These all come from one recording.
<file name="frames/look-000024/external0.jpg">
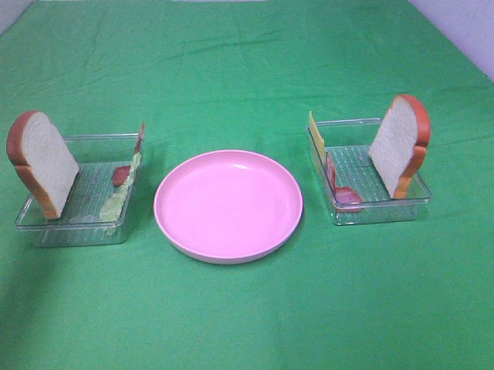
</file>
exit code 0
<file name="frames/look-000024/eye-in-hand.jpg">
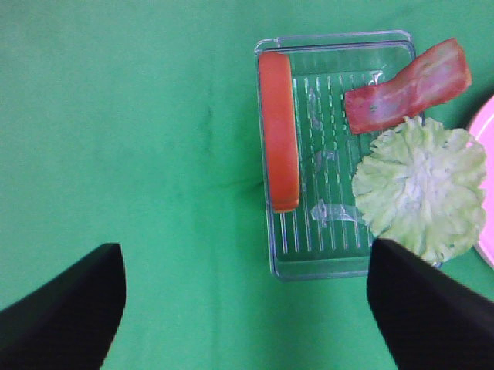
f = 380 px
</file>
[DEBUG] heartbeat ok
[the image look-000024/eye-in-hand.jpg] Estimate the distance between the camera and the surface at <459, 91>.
11.0 inches from the camera.
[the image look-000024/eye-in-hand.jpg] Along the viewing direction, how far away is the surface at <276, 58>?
The camera is 9.0 inches from the surface at <276, 58>.
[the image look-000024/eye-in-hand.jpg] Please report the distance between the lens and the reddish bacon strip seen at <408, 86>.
It's 12.6 inches away.
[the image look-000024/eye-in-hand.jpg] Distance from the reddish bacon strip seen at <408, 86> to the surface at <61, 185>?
Somewhere around 12.3 inches.
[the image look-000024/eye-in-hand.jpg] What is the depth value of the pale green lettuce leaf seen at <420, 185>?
Somewhere near 12.3 inches.
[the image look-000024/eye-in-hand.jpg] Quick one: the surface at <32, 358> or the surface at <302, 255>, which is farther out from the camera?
The farther one is the surface at <302, 255>.
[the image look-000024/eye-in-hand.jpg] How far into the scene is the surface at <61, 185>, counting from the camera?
13.5 inches or so.
